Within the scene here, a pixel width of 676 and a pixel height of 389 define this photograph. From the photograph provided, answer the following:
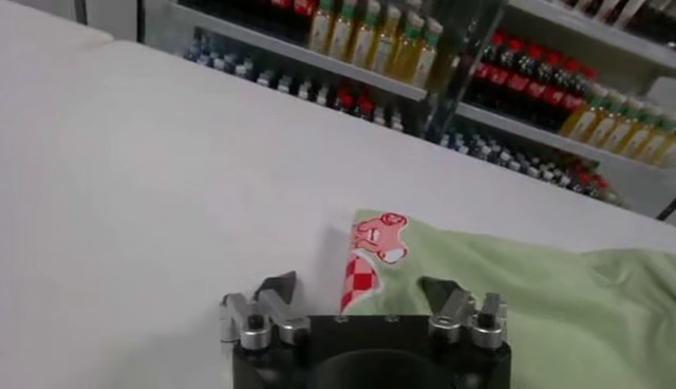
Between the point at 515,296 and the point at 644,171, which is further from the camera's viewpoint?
the point at 644,171

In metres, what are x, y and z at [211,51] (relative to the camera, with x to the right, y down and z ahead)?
(-0.491, -0.576, 1.345)

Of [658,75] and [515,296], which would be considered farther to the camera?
[658,75]

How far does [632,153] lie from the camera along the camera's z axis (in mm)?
1310

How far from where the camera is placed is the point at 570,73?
1.196 metres

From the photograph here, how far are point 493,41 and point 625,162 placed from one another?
693mm

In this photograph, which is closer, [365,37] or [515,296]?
[515,296]

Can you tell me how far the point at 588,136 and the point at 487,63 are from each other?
49.4cm

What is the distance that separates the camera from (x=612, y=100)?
123.0 centimetres

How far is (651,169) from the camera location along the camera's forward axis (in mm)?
1311

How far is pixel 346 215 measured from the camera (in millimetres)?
343

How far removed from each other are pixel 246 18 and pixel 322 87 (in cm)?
36.9

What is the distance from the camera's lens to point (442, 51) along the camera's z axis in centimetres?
116.8

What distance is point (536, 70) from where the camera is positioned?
1.194m

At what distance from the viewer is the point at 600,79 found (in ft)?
4.888

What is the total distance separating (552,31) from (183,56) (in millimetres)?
1408

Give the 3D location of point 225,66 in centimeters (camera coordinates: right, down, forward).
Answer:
(-39.4, -46.7, 121.1)
